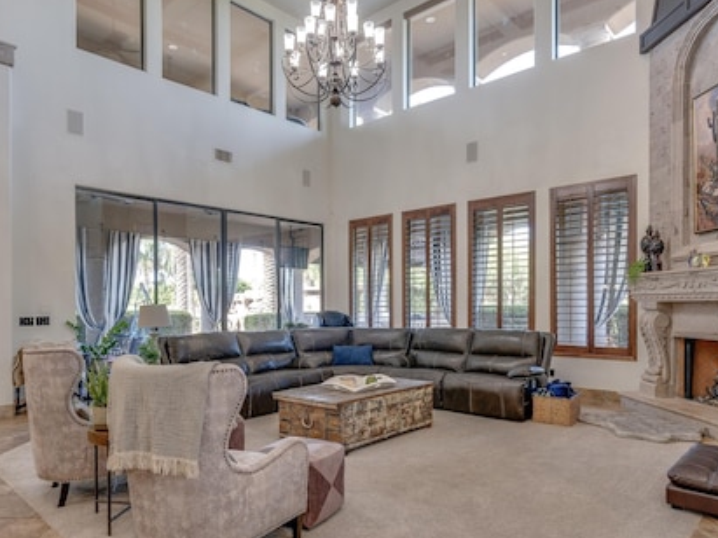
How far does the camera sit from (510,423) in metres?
5.68

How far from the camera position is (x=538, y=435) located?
16.9ft

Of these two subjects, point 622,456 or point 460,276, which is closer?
point 622,456

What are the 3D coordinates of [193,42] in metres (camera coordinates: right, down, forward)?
(-2.64, -3.56, 8.58)

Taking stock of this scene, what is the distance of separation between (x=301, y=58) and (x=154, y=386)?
880 cm

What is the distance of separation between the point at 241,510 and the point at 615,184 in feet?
20.8

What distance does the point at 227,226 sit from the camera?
8648 millimetres

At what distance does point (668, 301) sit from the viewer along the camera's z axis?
590 cm

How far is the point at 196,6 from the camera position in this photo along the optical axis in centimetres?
860

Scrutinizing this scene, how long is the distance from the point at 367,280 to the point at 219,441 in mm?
7401

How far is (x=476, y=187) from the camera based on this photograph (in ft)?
27.2

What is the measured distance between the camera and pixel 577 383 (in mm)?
7055

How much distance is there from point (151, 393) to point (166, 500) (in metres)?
0.49

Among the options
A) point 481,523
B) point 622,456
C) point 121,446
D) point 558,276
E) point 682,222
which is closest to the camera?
point 121,446

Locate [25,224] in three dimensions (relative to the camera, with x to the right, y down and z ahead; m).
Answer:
(-4.06, -0.52, 6.36)

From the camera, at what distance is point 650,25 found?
667 cm

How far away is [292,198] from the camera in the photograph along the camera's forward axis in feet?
31.5

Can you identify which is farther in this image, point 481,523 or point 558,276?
point 558,276

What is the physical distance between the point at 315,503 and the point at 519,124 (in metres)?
6.54

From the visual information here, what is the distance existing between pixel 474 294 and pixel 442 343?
133 centimetres

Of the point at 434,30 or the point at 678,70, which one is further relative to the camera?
the point at 434,30

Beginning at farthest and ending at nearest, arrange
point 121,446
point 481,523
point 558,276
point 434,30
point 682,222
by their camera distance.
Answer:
1. point 434,30
2. point 558,276
3. point 682,222
4. point 481,523
5. point 121,446

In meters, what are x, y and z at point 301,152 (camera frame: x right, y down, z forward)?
(-1.07, -2.11, 9.86)
